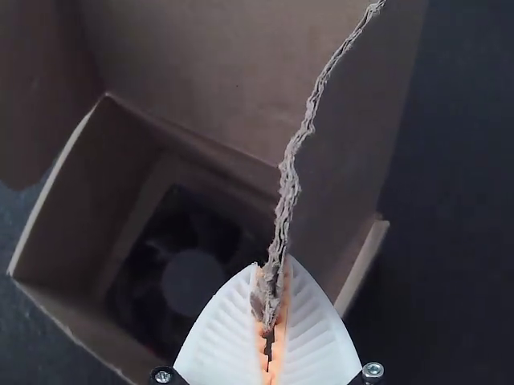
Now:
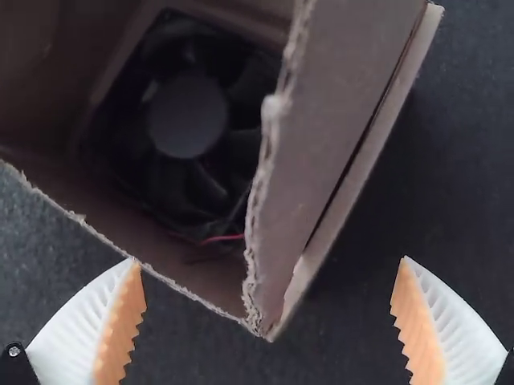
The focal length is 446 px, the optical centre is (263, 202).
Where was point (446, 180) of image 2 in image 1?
[405, 324]
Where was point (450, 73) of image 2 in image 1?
[413, 232]
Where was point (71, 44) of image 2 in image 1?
[93, 210]
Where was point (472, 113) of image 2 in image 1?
[431, 265]
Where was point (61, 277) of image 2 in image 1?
out of view
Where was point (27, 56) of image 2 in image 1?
[59, 222]
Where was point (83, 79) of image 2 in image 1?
[104, 236]
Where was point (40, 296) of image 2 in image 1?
out of view
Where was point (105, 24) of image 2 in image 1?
[121, 191]
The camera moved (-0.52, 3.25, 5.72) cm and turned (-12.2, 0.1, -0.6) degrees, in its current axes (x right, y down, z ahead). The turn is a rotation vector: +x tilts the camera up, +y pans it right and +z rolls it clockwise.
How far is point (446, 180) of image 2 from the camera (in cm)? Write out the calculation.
Match in image 1: (405, 324)
Lens distortion: too large to triangulate
Depth by eye ~ 20.7 cm
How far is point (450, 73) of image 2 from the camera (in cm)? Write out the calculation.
Match in image 1: (413, 232)
Lens distortion: too large to triangulate
Depth by eye ~ 21.1 cm
